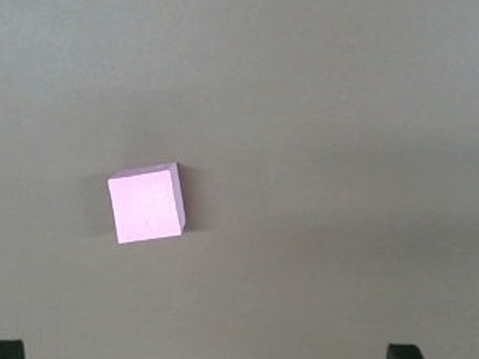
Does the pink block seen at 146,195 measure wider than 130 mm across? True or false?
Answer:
False.
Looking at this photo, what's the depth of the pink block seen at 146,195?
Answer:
57.0 cm.
